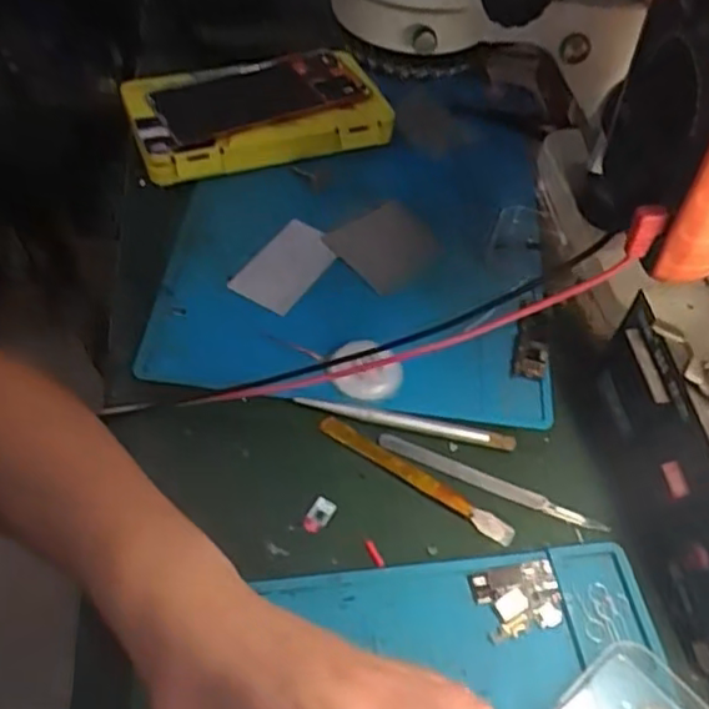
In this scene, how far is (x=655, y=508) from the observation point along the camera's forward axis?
39.0cm

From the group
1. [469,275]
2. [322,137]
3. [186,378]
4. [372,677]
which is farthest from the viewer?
[322,137]

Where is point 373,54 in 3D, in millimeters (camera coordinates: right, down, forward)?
(10, -152, 382)

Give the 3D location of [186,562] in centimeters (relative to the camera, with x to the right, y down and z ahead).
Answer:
(-6.8, 8.5, 30.7)

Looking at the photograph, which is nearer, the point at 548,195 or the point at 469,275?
the point at 469,275

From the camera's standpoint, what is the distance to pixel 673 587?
372 mm

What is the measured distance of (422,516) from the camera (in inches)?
15.72

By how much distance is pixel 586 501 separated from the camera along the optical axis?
1.338ft

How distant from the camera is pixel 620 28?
373 millimetres

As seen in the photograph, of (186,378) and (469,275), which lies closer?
(186,378)

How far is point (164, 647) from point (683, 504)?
0.853 ft

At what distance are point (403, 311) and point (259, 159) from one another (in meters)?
0.17

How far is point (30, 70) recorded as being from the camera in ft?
3.12

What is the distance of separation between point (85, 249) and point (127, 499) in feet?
3.04

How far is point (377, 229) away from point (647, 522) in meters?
0.25

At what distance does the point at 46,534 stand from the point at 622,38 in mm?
367

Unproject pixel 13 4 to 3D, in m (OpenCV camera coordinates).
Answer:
(-0.407, -0.418, 0.899)

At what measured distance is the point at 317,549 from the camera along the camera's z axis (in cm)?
38.7

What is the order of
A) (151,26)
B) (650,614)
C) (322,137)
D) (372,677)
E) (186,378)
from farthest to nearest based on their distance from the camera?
(151,26), (322,137), (186,378), (650,614), (372,677)

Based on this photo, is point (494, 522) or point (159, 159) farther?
point (159, 159)

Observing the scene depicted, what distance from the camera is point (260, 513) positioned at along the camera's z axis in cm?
39.2

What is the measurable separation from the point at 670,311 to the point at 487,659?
0.646ft

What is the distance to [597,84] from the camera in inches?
16.42
